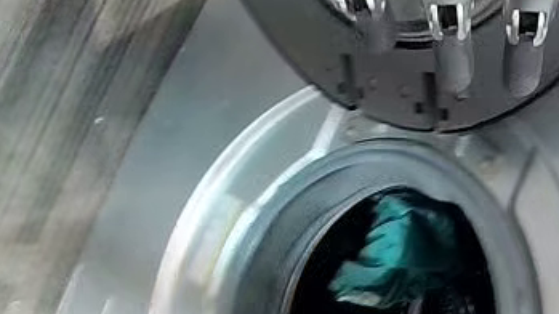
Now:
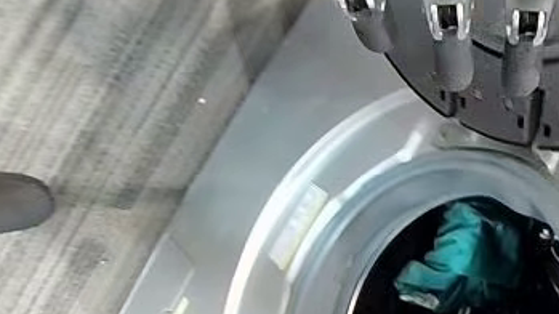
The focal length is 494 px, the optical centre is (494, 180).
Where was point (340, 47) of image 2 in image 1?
[239, 49]
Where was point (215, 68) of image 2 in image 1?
[108, 83]
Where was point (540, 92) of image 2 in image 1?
[429, 74]
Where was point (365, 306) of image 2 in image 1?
[300, 313]
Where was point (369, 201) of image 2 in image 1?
[287, 204]
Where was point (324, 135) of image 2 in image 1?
[231, 142]
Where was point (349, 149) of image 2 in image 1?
[260, 154]
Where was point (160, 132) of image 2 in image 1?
[58, 158]
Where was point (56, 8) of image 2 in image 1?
out of view
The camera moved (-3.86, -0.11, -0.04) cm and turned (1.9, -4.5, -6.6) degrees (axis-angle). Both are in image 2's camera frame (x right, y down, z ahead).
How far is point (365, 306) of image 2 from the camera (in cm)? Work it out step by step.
Same point in image 1: (300, 313)
Lens distortion: small
Corrected for the turn = (300, 313) rotated by (-1.9, 4.5, 6.6) degrees = (328, 306)
Disparity in x = 328 - 365 = -37 px
Pixels from centre = 328 - 494 = -166 px
Depth = (focal length × move right - pixels from centre × move ahead) / disparity = (494 × (-3.86) - (-166) × (-0.04)) / (-37) = (-1906.84 - 6.64) / (-37) = -1913.48 / (-37) = 51.7 cm
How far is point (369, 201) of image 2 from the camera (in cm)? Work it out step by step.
Same point in image 1: (287, 204)
Lens distortion: small
Corrected for the turn = (287, 204) rotated by (-1.9, 4.5, 6.6) degrees = (329, 198)
Disparity in x = 329 - 369 = -40 px
Pixels from centre = 329 - 494 = -165 px
Depth = (focal length × move right - pixels from centre × move ahead) / disparity = (494 × (-3.86) - (-165) × (-0.04)) / (-40) = (-1906.84 - 6.6) / (-40) = -1913.44 / (-40) = 47.8 cm
